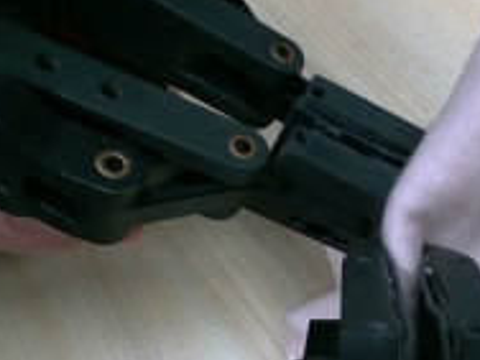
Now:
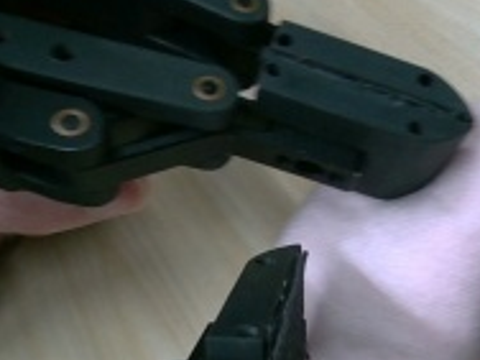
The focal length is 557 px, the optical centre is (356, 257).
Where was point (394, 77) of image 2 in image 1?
moved
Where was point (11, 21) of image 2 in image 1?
moved
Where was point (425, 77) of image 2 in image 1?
moved
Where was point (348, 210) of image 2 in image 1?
moved
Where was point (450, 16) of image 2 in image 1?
out of view
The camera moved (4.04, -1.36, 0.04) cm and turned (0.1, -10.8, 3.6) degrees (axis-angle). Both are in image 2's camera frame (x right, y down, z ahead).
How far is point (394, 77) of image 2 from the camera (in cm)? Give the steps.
Same point in image 1: it moved, so can't triangulate
Depth by eye: about 10.2 cm
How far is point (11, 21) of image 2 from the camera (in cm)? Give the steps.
Same point in image 1: it moved, so can't triangulate
Depth by eye: about 8.7 cm
